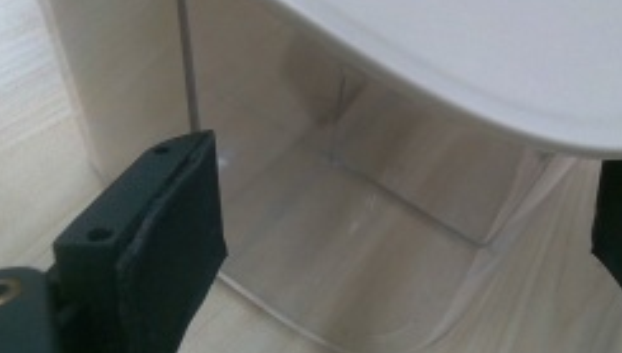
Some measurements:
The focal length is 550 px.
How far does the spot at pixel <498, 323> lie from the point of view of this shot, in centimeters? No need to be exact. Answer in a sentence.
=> The range from the camera to the spot at pixel <498, 323> is 18 centimeters.
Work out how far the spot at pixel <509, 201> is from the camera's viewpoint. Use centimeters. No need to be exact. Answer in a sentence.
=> The distance between the lens and the spot at pixel <509, 201> is 22 centimeters.
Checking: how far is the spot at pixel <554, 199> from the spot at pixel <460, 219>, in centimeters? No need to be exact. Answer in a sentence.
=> The estimated distance from the spot at pixel <460, 219> to the spot at pixel <554, 199> is 4 centimeters.
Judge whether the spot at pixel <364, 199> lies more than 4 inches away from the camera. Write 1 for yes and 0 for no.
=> 1
